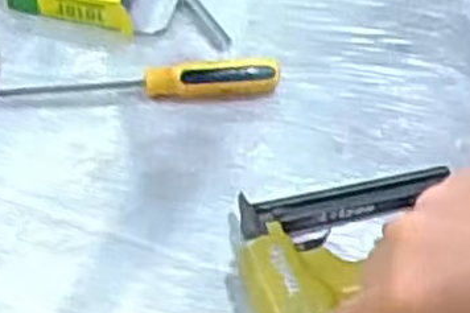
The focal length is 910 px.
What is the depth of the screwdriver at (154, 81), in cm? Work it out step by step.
Edges: (0, 93), (279, 75)
True size parallel to the image plane ~ 24.2 cm
Size in pixels = sqrt((279 - 0)**2 + (93 - 75)**2) = 280 px
Depth = focal length * true size / size in pixels = 910 * 24.2 / 280 = 78.7 cm
